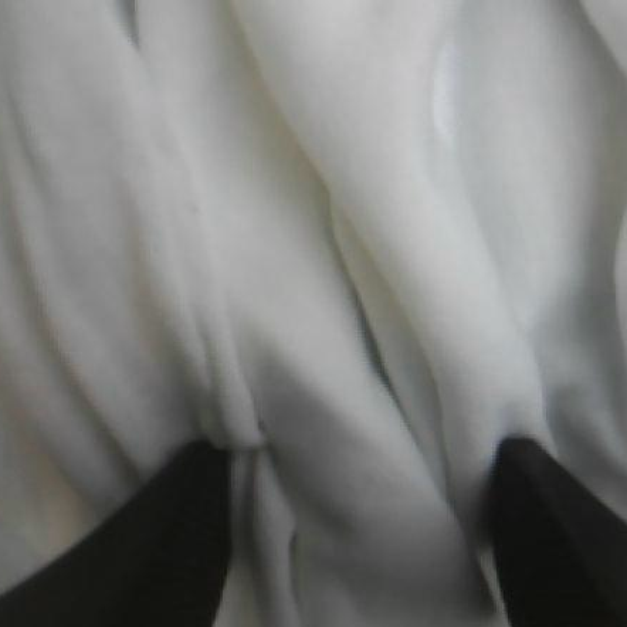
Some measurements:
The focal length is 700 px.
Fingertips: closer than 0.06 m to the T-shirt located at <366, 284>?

yes

